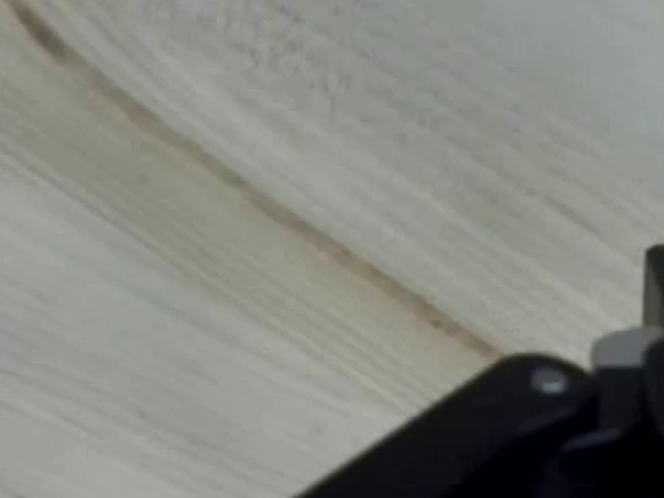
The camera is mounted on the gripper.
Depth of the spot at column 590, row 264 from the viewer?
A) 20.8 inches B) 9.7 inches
B

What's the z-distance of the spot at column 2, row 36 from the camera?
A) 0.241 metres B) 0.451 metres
A

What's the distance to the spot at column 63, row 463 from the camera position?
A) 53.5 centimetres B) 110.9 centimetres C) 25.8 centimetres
C

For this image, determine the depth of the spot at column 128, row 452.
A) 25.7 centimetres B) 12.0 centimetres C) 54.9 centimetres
A

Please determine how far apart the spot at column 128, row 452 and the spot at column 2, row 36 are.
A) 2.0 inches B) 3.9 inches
B

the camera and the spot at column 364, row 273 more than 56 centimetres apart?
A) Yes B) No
B

